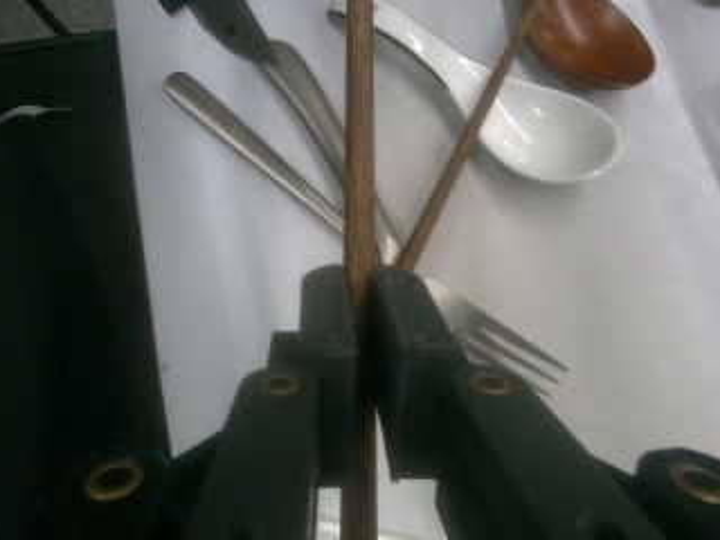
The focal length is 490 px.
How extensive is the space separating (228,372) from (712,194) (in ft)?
0.684

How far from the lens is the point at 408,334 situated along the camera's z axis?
0.227ft

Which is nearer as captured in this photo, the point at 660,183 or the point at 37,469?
the point at 37,469

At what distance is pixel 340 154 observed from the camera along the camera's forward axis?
0.199 metres

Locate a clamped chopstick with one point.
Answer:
(356, 136)

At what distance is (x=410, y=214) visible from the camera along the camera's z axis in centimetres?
19.9

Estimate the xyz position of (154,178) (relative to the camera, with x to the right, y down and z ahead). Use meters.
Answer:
(-0.084, -0.037, 0.192)

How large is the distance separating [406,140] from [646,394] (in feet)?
0.441

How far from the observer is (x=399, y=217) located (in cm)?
19.9

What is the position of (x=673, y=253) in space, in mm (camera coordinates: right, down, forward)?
(125, -7, 207)

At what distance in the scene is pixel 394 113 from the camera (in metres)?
0.209

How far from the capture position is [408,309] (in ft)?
0.248

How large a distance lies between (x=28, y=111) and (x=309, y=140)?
0.233m

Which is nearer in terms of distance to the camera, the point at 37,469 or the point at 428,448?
the point at 428,448

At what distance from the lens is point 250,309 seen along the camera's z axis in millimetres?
184

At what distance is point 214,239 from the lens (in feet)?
0.618

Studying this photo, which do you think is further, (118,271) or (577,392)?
(118,271)

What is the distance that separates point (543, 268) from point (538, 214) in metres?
0.022
